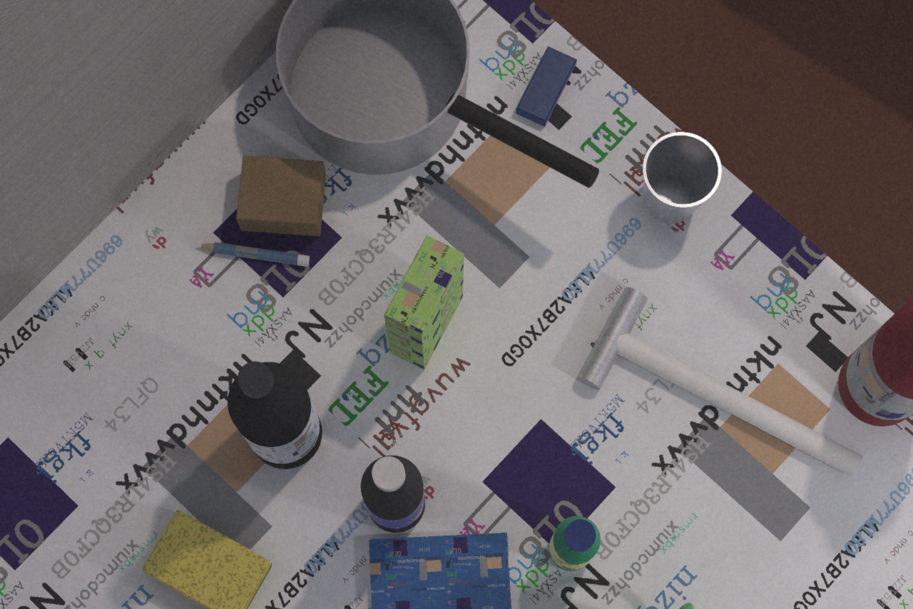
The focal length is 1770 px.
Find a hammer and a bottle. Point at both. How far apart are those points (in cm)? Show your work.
Hammer: at (701, 384), depth ≈ 183.0 cm
Bottle: at (574, 543), depth ≈ 168.1 cm
Gap in the image plane ≈ 20.2 cm
Depth gap = 183.0 − 168.1 = 14.9 cm
Total distance = √(gap in the image plane² + depth gap²) = √(20.2² + 14.9²) = 25.1 cm
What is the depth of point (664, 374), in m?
1.838
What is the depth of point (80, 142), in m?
1.698
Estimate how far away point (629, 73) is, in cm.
290.2
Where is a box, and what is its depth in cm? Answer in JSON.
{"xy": [425, 302], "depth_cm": 169.0}
